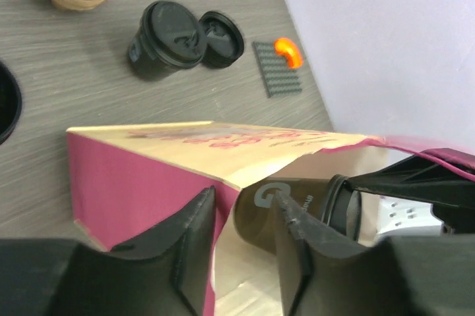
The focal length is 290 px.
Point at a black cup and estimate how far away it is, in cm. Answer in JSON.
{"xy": [167, 47], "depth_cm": 34.4}
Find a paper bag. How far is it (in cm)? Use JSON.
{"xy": [144, 166], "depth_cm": 19.1}
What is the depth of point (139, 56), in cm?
37.5
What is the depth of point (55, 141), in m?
0.335
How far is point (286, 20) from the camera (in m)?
0.744
